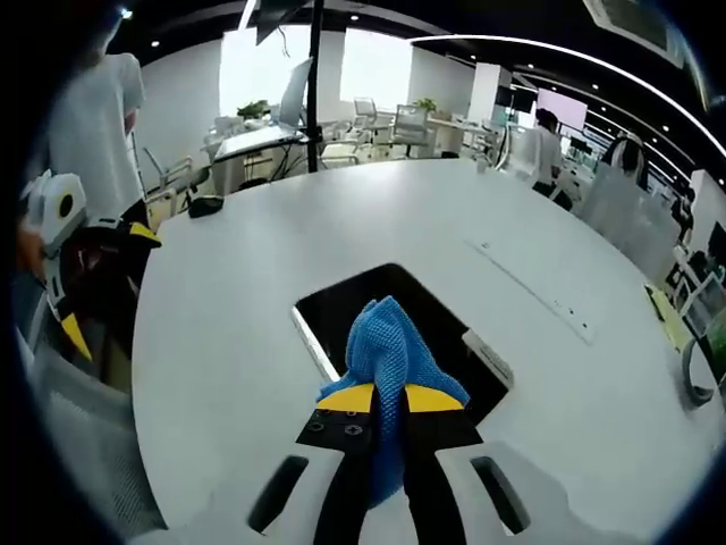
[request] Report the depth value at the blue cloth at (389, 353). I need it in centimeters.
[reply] 11.8 cm
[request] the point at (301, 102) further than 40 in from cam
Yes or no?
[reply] no
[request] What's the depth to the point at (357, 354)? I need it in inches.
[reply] 4.8 in
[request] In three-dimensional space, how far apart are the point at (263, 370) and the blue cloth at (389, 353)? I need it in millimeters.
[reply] 170 mm
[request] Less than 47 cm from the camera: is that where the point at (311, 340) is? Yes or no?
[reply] yes
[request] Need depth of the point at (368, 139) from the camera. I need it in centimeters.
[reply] 360.7 cm
